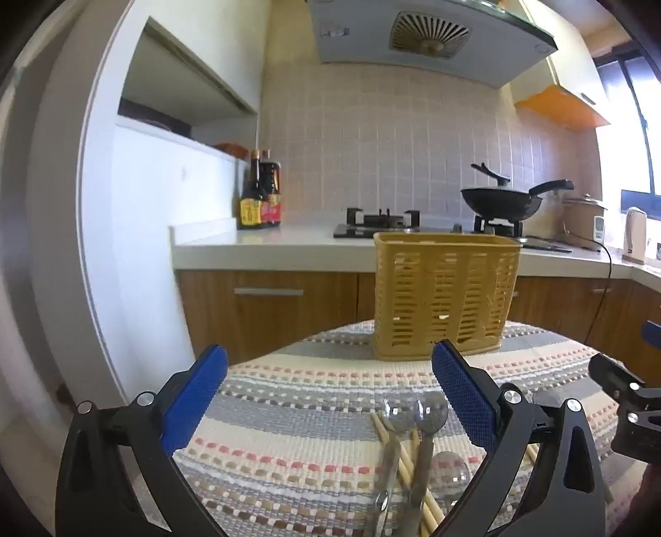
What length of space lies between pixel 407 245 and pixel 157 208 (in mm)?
470

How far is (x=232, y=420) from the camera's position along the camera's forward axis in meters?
0.199

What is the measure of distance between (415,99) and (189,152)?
0.929 meters

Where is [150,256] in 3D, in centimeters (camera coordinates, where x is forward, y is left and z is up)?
(40.5, 35.0, 3.4)

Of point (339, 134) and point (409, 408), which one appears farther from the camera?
point (339, 134)

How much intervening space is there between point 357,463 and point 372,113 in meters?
1.120

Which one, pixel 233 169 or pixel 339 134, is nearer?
pixel 233 169

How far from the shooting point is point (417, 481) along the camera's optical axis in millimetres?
131

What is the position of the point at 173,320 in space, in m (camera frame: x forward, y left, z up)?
(0.482, 0.349, -0.103)

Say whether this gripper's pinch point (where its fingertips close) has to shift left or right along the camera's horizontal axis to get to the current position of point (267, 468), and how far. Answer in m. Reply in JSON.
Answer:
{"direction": "left", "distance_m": 0.049}

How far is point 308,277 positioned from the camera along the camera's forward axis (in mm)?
479

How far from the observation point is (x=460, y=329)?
276 millimetres

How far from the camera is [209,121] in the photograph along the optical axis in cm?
90.4

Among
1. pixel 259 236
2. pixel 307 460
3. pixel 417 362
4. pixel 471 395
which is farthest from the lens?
pixel 259 236

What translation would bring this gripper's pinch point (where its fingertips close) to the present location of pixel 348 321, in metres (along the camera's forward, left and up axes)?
(0.375, -0.035, -0.061)

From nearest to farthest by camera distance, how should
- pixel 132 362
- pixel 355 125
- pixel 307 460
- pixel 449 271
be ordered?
pixel 307 460
pixel 449 271
pixel 132 362
pixel 355 125

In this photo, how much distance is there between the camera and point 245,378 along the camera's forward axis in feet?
0.853

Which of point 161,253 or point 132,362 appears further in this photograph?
point 161,253

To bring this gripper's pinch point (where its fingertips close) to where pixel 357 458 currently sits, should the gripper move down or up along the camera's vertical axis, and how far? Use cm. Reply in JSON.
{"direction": "down", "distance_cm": 11.1}

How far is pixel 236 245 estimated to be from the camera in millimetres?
464

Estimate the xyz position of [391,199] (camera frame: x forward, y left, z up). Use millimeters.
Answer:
(994, -250, 307)

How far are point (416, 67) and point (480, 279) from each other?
3.679 ft

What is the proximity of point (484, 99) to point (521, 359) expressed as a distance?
47.49 inches

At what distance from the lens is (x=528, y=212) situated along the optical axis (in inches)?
24.03

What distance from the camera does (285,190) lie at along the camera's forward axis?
3.307ft

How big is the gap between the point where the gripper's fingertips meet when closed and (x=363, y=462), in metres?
0.119

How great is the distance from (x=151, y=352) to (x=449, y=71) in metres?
1.470
